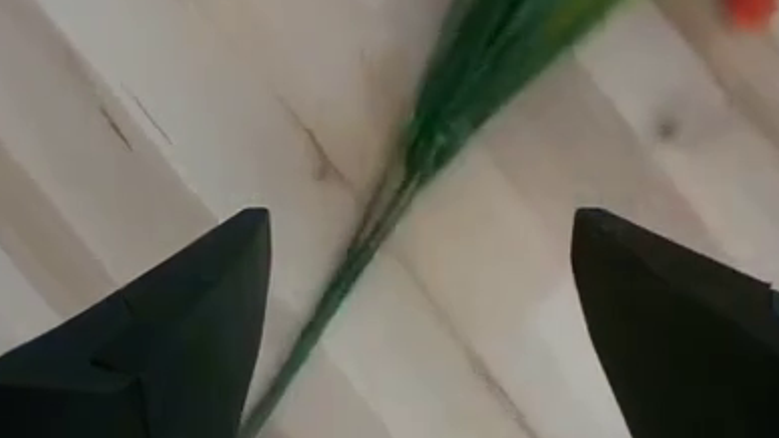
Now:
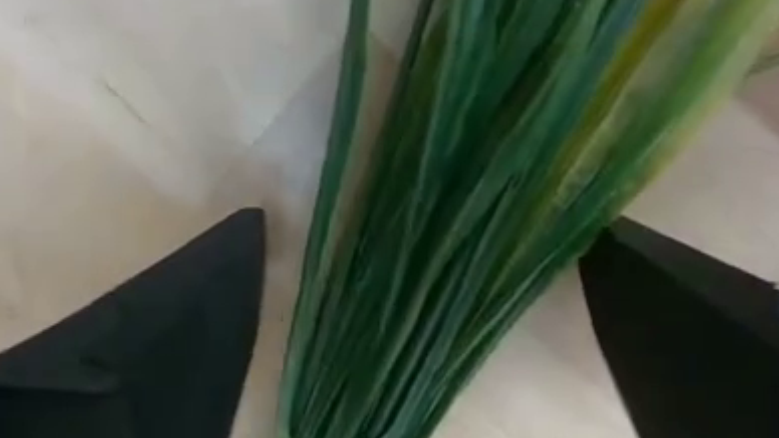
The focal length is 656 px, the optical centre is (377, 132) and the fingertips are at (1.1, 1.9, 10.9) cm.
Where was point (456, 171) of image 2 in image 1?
[518, 7]
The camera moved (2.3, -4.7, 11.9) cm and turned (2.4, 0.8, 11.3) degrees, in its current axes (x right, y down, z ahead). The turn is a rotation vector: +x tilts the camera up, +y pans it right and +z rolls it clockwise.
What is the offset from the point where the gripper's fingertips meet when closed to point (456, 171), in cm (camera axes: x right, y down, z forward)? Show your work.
Same point in image 1: (518, 7)
Lens distortion: small
Without the rotation = (518, 7) rotated by (-2.4, -0.8, -11.3) degrees = (483, 11)
Disparity in y = 11 - 171 = -160 px
Pixels from centre = 11 - 132 = -121 px
Depth = (focal length · move down - pixels from centre · move ahead) / disparity = (656 · (-4.7) - (-121) · 11.9) / (-160) = (-3083.2 - (-1439.9)) / (-160) = -1643.3 / (-160) = 10.3 cm
Right of the camera = (x - centre x) · depth / focal length = (456 - 377) · 10.3 / 656 = 1.2 cm
Down from the camera = (y - centre y) · depth / focal length = (171 - 132) · 10.3 / 656 = 0.6 cm
Offset = (right, down, depth) - fingertips = (1.2, 0.6, 10.3) - (1.1, 1.9, 10.9) = (0.1, -1.3, -0.6) cm
Would closing now pinch that exact spot? maybe
